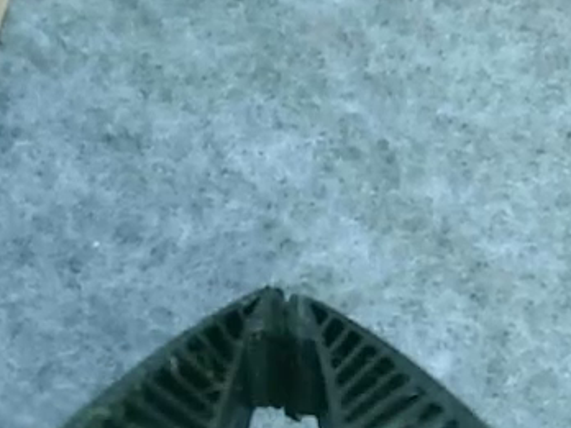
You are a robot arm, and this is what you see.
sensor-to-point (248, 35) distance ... 15.6 centimeters
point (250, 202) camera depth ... 15.0 centimeters
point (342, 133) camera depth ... 15.3 centimeters
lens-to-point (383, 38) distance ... 15.7 centimeters
